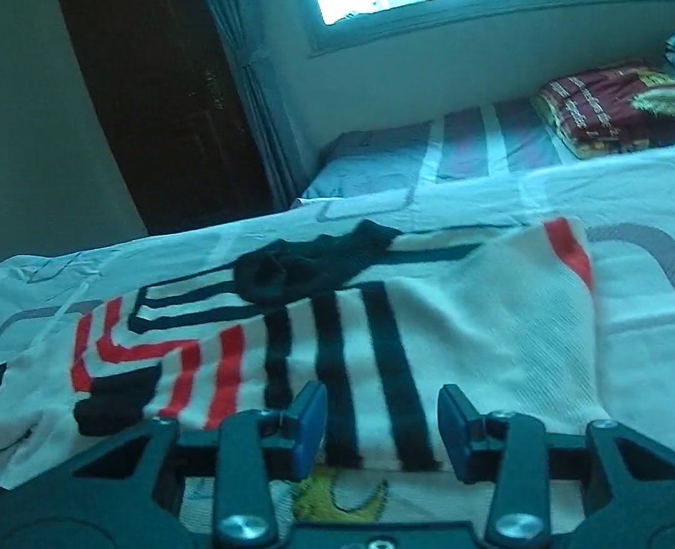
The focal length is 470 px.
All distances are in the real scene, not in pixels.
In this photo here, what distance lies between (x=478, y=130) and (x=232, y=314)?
138.8cm

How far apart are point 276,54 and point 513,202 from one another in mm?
1675

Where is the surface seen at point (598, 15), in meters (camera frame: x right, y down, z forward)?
(1.010, -1.050, 1.421)

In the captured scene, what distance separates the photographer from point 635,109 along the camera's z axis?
3.279ft

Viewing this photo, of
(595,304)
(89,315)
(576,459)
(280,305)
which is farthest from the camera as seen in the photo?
(89,315)

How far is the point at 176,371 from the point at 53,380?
174mm

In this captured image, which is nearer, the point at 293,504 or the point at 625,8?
the point at 293,504

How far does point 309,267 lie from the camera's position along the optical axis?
41.1 centimetres

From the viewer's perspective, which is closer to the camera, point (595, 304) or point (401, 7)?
point (595, 304)

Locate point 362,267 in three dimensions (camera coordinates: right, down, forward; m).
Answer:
(0.021, -0.006, 0.388)

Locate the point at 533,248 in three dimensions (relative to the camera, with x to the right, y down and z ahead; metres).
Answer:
(0.136, -0.019, 0.303)

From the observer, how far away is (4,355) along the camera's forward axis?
503 mm

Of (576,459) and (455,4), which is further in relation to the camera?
(455,4)

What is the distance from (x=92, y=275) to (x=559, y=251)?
1.958ft

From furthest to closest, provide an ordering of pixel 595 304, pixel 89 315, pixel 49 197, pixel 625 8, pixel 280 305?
pixel 49 197
pixel 625 8
pixel 89 315
pixel 280 305
pixel 595 304

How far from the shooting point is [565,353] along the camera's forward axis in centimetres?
23.3

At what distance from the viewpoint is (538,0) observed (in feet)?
4.819

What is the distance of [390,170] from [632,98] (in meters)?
0.776

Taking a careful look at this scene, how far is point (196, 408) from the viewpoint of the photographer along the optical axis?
290 millimetres

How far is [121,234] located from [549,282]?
240.9cm

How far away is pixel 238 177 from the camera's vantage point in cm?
212.5

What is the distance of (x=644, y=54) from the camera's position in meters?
1.428

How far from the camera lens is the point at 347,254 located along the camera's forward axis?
41.4cm
